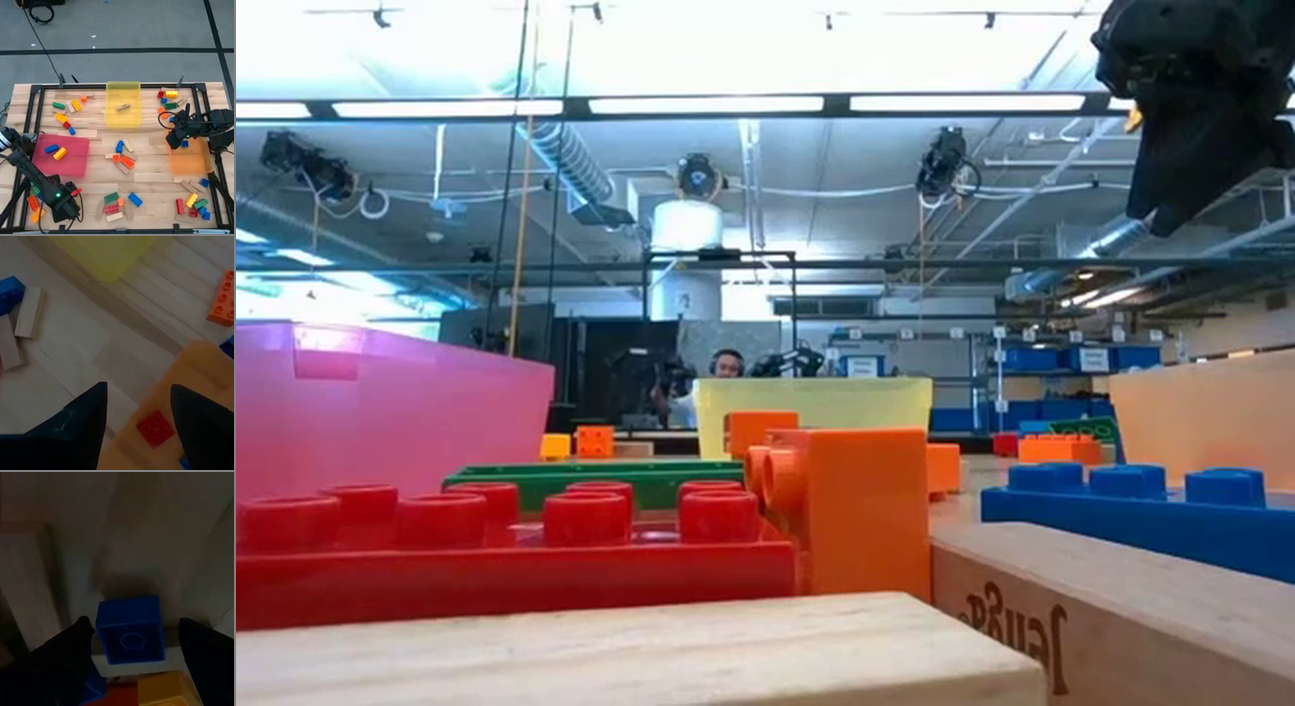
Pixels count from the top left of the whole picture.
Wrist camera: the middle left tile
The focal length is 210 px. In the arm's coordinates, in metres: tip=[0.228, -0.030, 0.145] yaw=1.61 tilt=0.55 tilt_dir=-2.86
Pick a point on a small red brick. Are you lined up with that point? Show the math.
Small red brick: at (155, 427)
Going straight down, the gripper lands at: (149, 390)
Offset right in the image ≈ 0.006 m
Offset up in the image ≈ -0.042 m
Image right, in the arm's axes = (cos(yaw), sin(yaw)) = (cos(1.61), sin(1.61)) = (-0.039, 0.999)
Image up, in the arm's axes = (-sin(yaw), cos(yaw)) = (-0.999, -0.039)
Move = offset right * image right + offset up * image up = 0.006 * (-0.039, 0.999) + (-0.042) * (-0.999, -0.039) = (0.042, 0.008) m
Goal = tip + move = (0.228, -0.030) + (0.042, 0.008) = (0.270, -0.022) m
Length of the move = sqrt(0.042^2 + 0.008^2) = 0.043 m
Lined up (within 0.02 m)? 0.043 >= 0.02, so no
